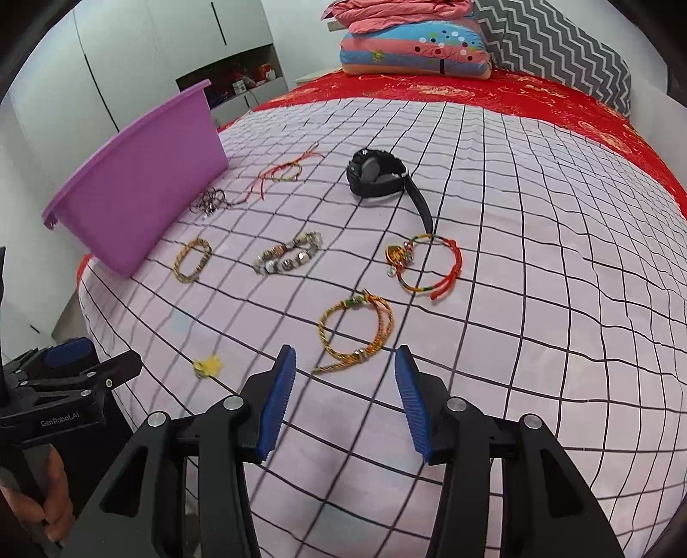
The camera sees the black watch located at 378,173 at a depth of 295 mm.
Between the spot at 439,241 and the red cover located at 515,99, the more distant from the lens is the red cover located at 515,99.
From the camera, the spot at 159,249 is more distant than the spot at 229,342 by 109 mm.
Of the spot at 496,122 and the spot at 384,158, the lower depth value goes to the spot at 384,158.
The distance from the camera to the spot at 244,357 is 202 mm.
The distance between the lens and the spot at 462,95 is 562 mm.
